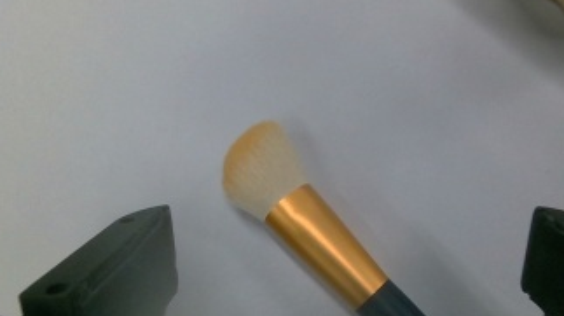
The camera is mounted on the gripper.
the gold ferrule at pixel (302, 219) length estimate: 0.045 m
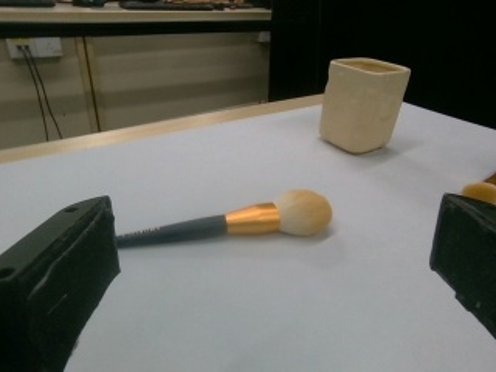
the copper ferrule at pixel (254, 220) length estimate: 0.046 m
